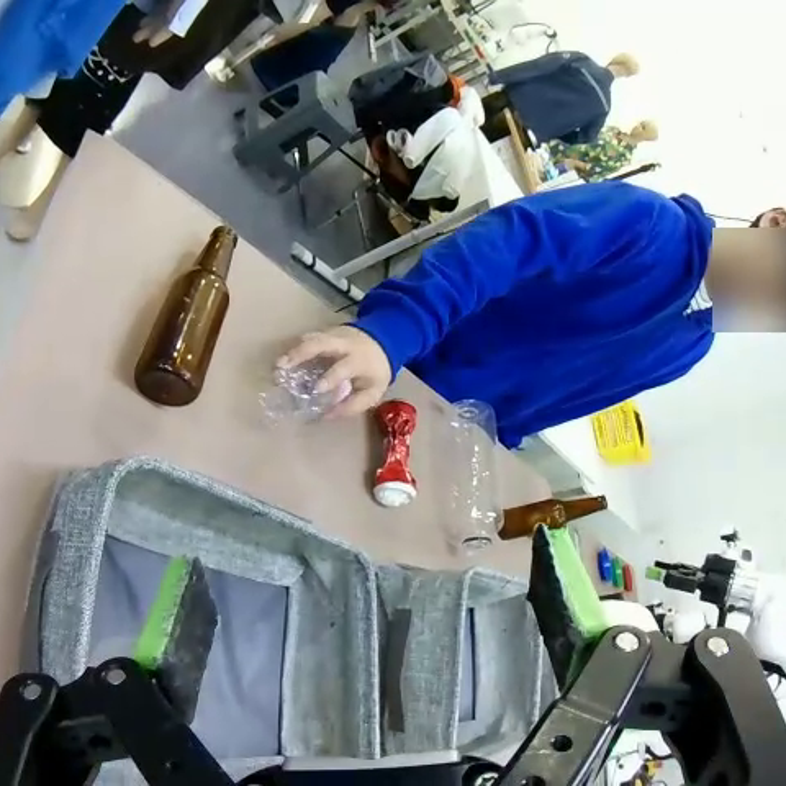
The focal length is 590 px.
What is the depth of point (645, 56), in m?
3.565
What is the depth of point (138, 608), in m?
0.394
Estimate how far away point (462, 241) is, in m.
0.709
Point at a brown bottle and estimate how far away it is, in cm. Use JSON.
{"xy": [182, 343], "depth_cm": 45.1}
